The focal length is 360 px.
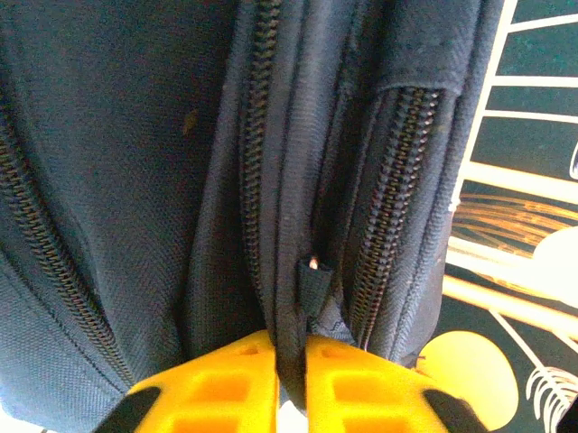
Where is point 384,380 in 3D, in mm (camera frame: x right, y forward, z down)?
(18, 68, 31)

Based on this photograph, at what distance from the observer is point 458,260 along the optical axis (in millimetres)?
809

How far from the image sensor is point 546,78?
0.440 m

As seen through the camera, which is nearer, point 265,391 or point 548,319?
point 265,391

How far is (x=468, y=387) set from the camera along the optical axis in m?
0.681

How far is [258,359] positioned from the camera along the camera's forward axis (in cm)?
7.5

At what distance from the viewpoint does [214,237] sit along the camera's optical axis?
8.3 cm

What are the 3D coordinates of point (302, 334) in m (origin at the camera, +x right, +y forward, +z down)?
(0.003, 0.080, 0.026)

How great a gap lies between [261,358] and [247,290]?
20 mm

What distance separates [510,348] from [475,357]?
7.1cm

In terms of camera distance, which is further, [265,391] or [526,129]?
[526,129]

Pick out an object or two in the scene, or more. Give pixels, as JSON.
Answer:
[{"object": "zipper tracks", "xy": [393, 207]}]

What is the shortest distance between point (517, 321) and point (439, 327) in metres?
0.153

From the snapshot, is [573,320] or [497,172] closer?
[497,172]

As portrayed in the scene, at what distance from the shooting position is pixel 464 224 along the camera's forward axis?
745 mm

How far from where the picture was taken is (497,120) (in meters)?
0.515

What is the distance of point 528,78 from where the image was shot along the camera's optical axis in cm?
44.9

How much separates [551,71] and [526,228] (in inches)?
13.36
